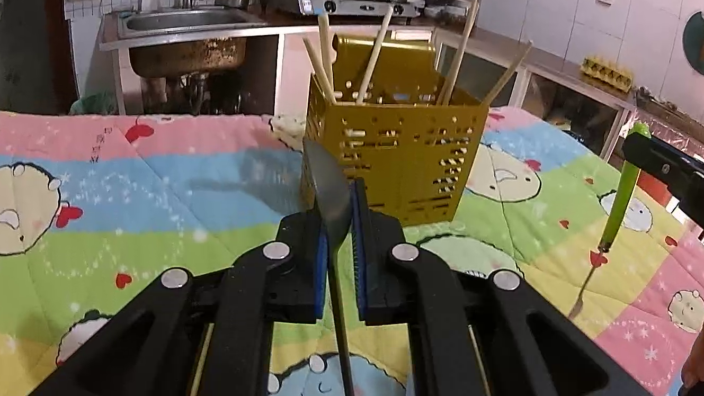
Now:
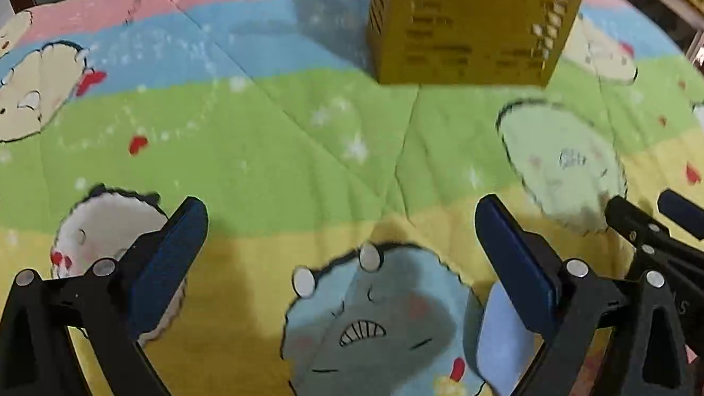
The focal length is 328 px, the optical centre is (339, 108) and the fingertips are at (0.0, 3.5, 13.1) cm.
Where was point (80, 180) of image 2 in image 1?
[74, 303]
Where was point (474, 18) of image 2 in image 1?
[386, 182]
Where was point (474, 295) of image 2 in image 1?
[398, 382]
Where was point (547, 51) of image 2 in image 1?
[450, 194]
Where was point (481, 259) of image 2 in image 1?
[399, 358]
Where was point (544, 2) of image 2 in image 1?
[443, 161]
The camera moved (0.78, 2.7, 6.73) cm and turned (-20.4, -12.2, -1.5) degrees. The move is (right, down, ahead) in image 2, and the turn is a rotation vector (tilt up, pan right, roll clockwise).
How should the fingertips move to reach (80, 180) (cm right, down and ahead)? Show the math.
Match in image 1: (74, 303)
Lens distortion: too large to triangulate
Estimated depth ≈ 15.8 cm
Right of the camera ≈ -16.7 cm
Down from the camera ≈ 4.7 cm
Offset = (right, down, depth) - fingertips = (-16.7, 4.7, 15.8) - (0.0, 3.5, 13.1) = (-16.7, 1.2, 2.7) cm
Is that point where the fingertips would close? no
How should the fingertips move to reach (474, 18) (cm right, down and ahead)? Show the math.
Match in image 1: (386, 182)
Lens distortion: too large to triangulate
Estimated depth ≈ 19.7 cm
Right of the camera ≈ 8.9 cm
Down from the camera ≈ -5.9 cm
Offset = (right, down, depth) - fingertips = (8.9, -5.9, 19.7) - (0.0, 3.5, 13.1) = (8.9, -9.4, 6.6) cm
Is that point where the fingertips would close? no
